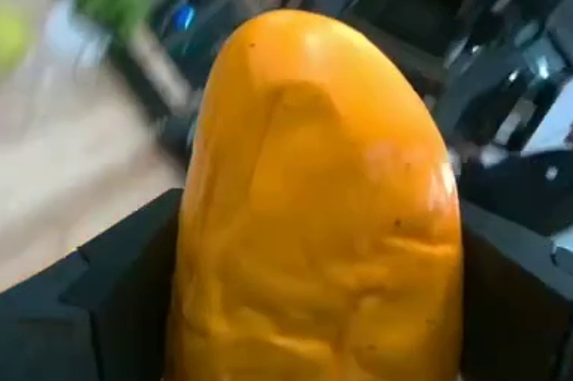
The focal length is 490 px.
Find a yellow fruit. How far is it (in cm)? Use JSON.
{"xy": [319, 271], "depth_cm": 7.2}
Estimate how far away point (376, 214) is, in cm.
7.3
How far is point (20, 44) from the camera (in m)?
0.51
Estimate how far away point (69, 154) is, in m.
0.58
